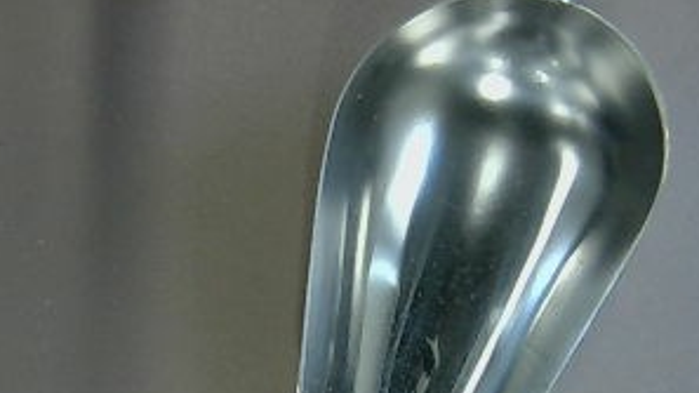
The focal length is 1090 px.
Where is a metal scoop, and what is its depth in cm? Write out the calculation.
Position in the image: (481, 245)
Edges: (377, 47), (665, 163)
Size in the image = sqrt((665 - 377)^2 + (163 - 47)^2) = 310 px
Real size ≈ 8.9 cm
Depth = focal length * real size / size in the image = 1090 * 8.9 / 310 = 31.3 cm
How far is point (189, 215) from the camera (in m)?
0.358
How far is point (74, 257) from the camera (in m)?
0.359
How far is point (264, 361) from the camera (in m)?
0.357
